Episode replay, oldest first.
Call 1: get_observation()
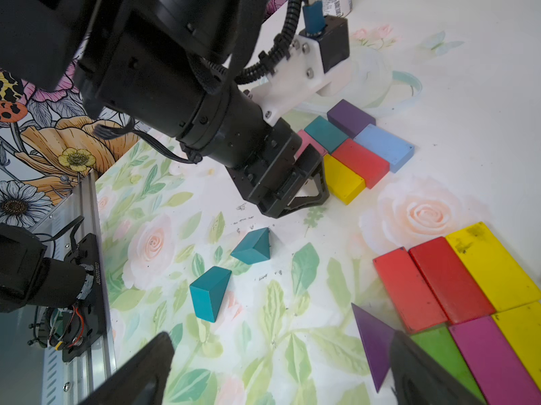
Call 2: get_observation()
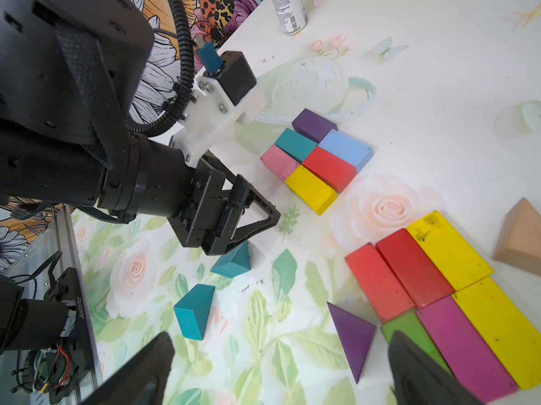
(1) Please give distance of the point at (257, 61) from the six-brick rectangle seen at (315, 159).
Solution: 29 centimeters
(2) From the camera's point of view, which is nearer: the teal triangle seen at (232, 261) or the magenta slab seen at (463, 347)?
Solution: The magenta slab
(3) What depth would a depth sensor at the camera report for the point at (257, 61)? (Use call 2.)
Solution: 46 centimeters
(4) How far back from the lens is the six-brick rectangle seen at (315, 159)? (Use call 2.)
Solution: 28 centimeters
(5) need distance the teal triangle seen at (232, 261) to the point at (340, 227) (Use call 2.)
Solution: 12 centimeters
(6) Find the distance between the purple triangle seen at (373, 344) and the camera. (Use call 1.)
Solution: 16 centimeters
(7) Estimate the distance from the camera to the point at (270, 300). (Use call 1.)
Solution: 24 centimeters
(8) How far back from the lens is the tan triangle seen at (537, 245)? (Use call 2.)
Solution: 15 centimeters
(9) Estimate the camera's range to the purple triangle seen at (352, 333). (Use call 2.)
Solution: 17 centimeters
